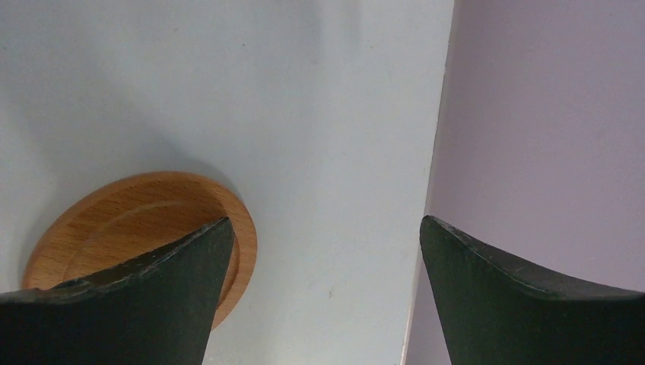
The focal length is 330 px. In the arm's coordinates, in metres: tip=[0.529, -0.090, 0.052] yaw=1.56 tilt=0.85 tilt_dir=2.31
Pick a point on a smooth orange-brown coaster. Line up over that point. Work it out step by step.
Smooth orange-brown coaster: pixel (146, 209)
Where the gripper would land: (281, 198)
Error right in the picture ≈ -0.066 m
Error up in the picture ≈ 0.015 m (measured parallel to the ground, though from here the point appears below the landing spot)
Picture right, in the arm's axes = (cos(yaw), sin(yaw)) = (cos(1.56), sin(1.56)) = (0.011, 1.000)
Picture up, in the arm's axes = (-sin(yaw), cos(yaw)) = (-1.000, 0.011)
Move = error right × picture right + error up × picture up = -0.066 × (0.011, 1.000) + 0.015 × (-1.000, 0.011) = (-0.016, -0.066) m
Target = tip + move = (0.529, -0.090) + (-0.016, -0.066) = (0.513, -0.156) m
Length of the move = √((-0.016)² + (-0.066)²) = 0.068 m
Lined up before the move (within 0.02 m)? 0.068 ≥ 0.02, so no
